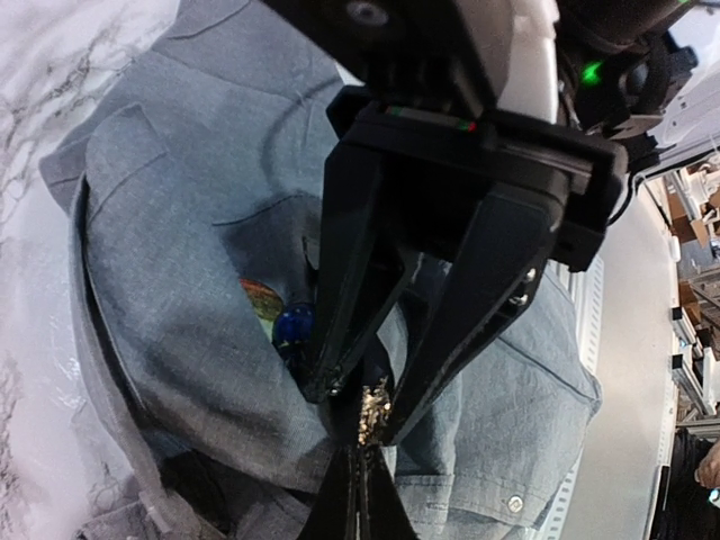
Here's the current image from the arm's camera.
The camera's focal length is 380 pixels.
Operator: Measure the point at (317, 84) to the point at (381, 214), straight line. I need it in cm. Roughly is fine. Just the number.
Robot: 17
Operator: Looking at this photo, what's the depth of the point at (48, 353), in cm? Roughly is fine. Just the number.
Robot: 14
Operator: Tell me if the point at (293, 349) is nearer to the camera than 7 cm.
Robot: nope
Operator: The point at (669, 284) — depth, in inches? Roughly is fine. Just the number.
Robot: 25
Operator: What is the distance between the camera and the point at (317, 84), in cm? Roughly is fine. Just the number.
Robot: 24
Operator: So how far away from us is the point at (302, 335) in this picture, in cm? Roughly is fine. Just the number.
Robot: 15
